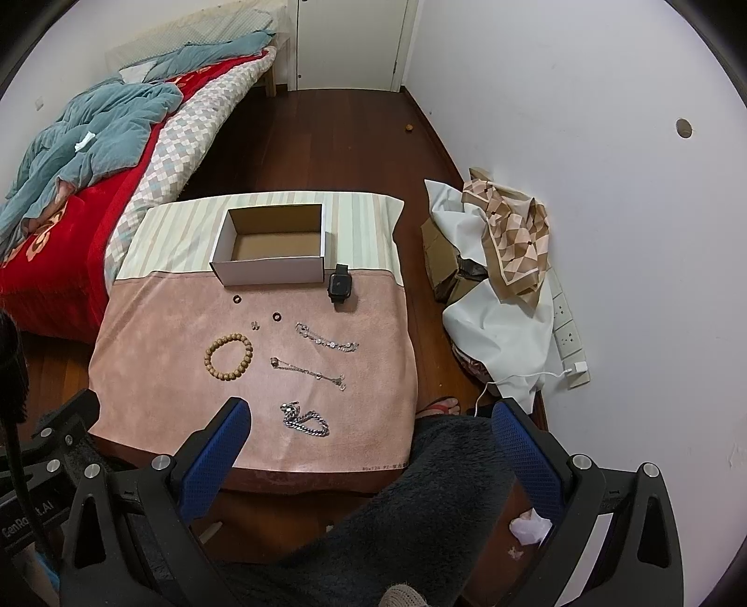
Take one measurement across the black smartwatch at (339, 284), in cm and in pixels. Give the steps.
Physical size ≈ 6.2 cm
Opposite edges: (339, 264), (339, 303)
Size in pixels = 303 - 264 = 39 px
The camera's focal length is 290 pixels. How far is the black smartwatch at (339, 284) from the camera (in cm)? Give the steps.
Depth = focal length * physical size / size in pixels = 290 * 6.2 / 39 = 46.1 cm
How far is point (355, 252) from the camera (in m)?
0.510
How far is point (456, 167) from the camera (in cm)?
129.5
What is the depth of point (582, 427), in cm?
61.2
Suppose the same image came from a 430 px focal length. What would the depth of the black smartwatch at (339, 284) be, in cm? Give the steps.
Depth = focal length * physical size / size in pixels = 430 * 6.2 / 39 = 68.4 cm
